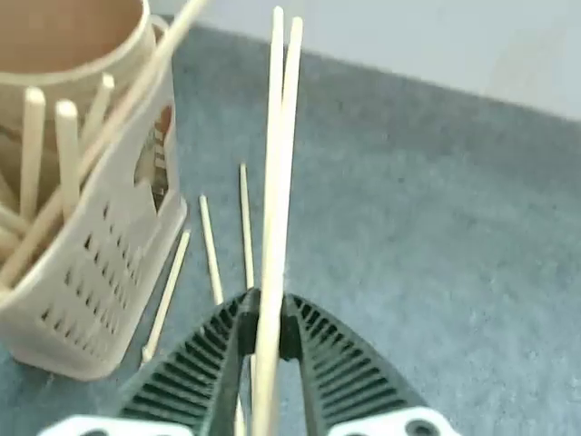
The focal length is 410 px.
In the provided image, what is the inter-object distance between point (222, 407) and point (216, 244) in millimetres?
257

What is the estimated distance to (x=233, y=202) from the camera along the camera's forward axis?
36.6 centimetres

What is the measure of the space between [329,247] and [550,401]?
0.210 metres

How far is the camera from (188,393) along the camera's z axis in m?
0.086

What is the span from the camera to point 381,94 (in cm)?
48.0

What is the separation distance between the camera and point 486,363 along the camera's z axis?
32.8 centimetres

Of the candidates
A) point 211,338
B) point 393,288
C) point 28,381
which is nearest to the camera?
point 211,338

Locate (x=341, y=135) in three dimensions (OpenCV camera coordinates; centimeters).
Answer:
(4.1, -8.8, 43.5)

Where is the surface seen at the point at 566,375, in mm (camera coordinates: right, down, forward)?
(215, 128, 333)

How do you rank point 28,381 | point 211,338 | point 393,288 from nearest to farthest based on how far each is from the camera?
point 211,338, point 28,381, point 393,288

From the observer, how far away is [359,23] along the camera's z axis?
0.438m

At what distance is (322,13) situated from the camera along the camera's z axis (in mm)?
436

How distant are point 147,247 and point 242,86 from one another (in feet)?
0.765

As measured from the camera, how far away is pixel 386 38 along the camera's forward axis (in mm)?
448

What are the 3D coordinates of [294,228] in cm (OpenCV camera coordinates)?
(-0.8, 0.9, 36.4)

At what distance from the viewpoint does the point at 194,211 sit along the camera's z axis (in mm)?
354

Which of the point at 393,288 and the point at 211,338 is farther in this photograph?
the point at 393,288

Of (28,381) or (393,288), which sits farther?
(393,288)

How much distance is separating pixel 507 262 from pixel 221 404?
1.197 feet

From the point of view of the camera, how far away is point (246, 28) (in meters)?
0.479

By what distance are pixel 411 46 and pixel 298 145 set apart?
17.2cm

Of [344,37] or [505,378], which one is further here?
[344,37]

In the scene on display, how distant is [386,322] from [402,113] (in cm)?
25.1
